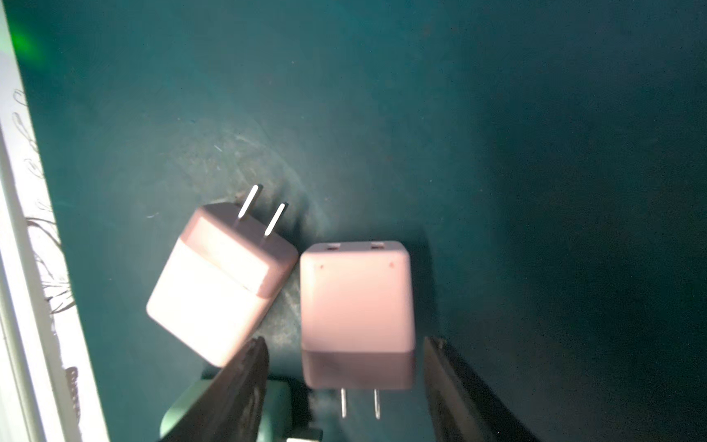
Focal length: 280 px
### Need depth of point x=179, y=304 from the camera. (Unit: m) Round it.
0.10 m

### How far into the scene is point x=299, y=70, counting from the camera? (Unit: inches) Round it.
5 in

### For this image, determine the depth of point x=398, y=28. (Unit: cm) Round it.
12 cm

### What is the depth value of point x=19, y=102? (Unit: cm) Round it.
13 cm

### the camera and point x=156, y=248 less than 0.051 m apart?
no

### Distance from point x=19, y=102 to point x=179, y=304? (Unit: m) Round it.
0.13 m

